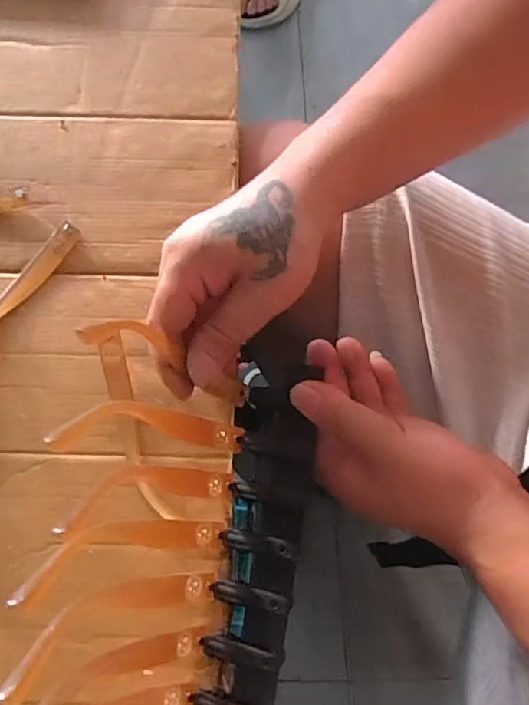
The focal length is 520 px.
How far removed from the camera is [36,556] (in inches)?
11.14

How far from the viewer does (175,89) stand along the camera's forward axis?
391mm

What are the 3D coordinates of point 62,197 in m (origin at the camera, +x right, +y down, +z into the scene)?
(-0.143, -0.109, 0.356)

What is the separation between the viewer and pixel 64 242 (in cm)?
34.6

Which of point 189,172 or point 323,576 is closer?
point 189,172

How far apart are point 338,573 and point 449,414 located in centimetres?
47.7

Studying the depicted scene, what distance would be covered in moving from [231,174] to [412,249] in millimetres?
139

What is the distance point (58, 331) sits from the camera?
32.6cm

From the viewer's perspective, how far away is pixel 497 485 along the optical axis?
269mm

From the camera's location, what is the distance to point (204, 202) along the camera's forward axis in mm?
366

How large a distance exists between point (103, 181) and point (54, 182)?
35mm

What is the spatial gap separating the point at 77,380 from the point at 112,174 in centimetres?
15.4

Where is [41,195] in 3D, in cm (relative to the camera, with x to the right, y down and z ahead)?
(-15.8, -11.0, 35.4)

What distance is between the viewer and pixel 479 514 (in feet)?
0.840

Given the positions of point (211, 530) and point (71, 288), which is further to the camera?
point (71, 288)

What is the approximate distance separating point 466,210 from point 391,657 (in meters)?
0.590

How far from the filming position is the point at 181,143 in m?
0.377

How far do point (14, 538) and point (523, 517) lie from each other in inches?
10.79

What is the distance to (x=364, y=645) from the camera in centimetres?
70.0

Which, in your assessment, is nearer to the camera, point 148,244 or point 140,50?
point 148,244

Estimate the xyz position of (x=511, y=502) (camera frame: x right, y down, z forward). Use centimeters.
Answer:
(12.2, 7.5, 26.5)

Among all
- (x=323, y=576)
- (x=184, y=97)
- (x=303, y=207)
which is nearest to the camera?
(x=303, y=207)

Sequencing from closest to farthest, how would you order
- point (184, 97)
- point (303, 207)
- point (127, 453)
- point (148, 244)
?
point (303, 207) < point (127, 453) < point (148, 244) < point (184, 97)
